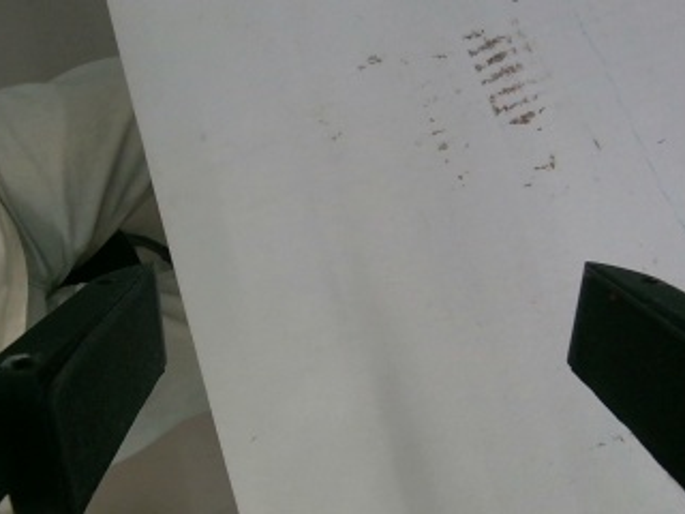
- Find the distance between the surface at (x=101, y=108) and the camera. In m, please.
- About 0.446 metres
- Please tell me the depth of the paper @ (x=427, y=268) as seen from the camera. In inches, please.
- About 11.2 inches
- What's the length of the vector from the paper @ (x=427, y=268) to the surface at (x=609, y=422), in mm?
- About 132 millimetres
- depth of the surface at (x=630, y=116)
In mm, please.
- About 299 millimetres
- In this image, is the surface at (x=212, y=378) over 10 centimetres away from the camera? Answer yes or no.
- Yes
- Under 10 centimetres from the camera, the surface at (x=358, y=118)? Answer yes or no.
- No
